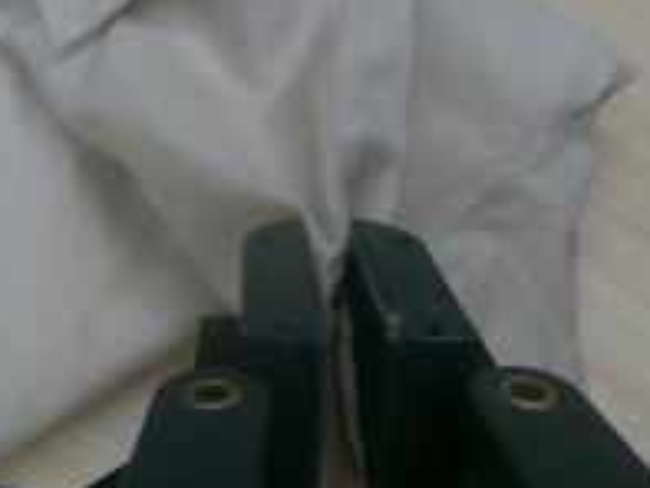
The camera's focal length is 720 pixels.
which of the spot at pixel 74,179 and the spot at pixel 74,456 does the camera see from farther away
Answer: The spot at pixel 74,179
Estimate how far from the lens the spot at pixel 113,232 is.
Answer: 6.3 inches
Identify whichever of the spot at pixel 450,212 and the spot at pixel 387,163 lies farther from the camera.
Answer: The spot at pixel 450,212
